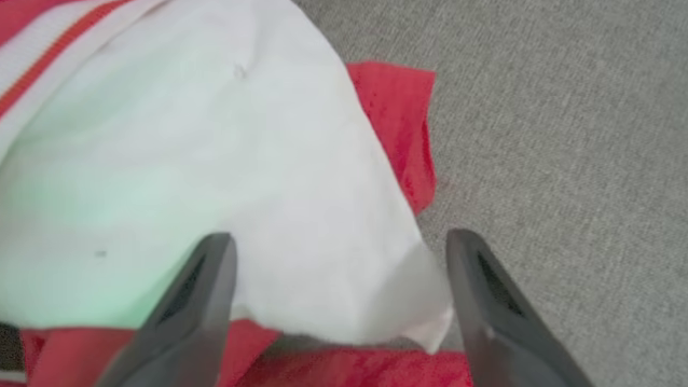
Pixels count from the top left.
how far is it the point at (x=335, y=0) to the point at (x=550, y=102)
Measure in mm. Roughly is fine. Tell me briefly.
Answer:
I get 89 mm.
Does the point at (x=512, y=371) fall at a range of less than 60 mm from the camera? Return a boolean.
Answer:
False
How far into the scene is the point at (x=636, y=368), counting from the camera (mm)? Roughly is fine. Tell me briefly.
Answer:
175 mm.
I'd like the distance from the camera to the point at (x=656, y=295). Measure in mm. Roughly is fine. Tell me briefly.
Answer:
Looks like 180 mm.
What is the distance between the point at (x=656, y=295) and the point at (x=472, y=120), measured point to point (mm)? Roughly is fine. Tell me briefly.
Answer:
Approximately 86 mm.
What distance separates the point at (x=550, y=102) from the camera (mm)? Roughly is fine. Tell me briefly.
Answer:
About 192 mm.
